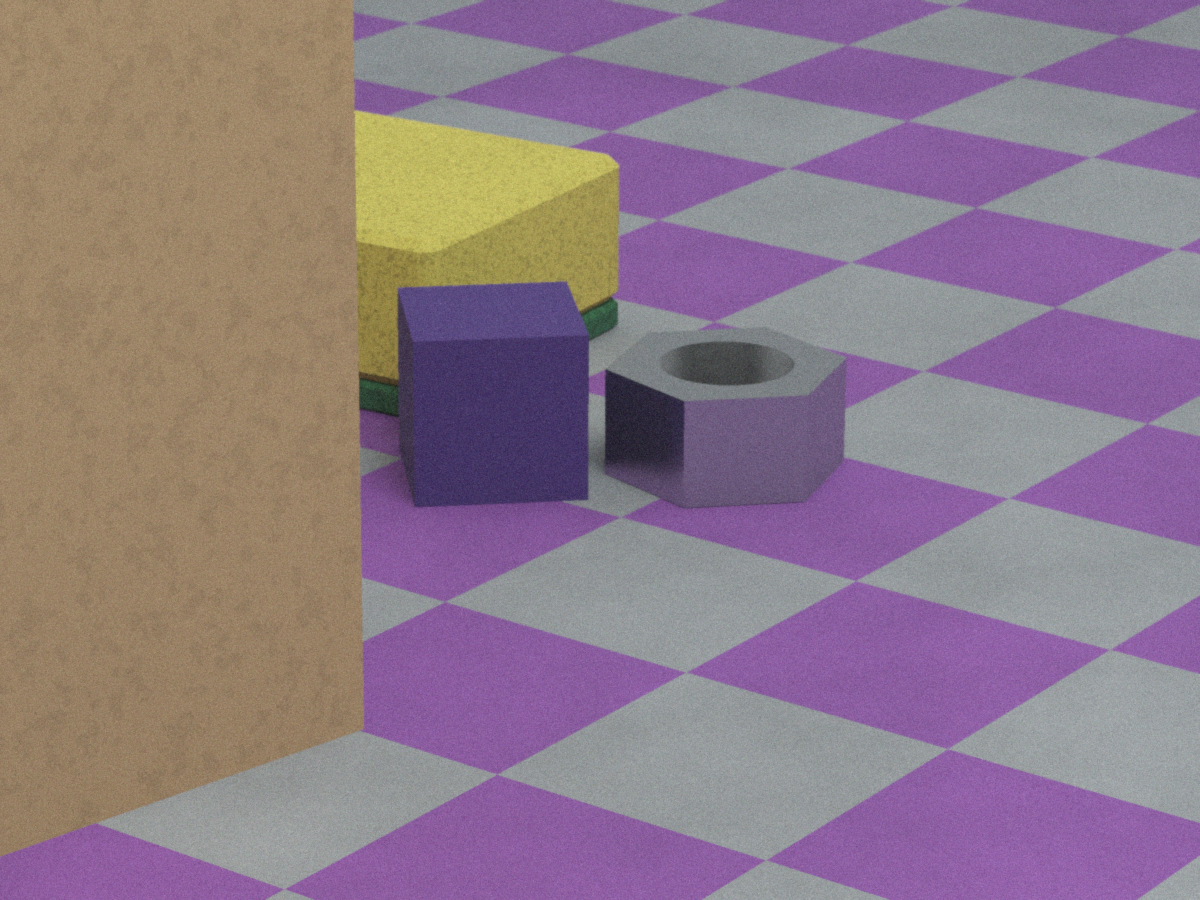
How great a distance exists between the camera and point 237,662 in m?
0.644

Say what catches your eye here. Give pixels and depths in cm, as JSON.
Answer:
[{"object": "cube", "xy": [493, 394], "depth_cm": 75.1}]

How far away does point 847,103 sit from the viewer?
101.1 cm

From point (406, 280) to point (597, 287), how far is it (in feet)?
0.205

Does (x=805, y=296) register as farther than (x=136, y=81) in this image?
Yes

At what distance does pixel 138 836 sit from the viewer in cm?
62.9

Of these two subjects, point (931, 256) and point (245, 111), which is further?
point (931, 256)

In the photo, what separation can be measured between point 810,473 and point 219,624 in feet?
0.510

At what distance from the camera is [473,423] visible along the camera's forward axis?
753 mm

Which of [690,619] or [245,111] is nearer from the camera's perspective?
[245,111]

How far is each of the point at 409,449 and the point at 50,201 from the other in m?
0.175

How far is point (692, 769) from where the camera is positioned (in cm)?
65.2

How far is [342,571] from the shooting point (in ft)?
2.145

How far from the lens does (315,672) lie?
0.655m

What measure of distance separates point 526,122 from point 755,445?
255 mm

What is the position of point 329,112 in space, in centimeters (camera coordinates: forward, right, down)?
(62.8, -4.0, -5.0)

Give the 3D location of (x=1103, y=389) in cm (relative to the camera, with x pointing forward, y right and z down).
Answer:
(81.9, 9.7, -1.2)

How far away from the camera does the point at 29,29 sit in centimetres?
58.7
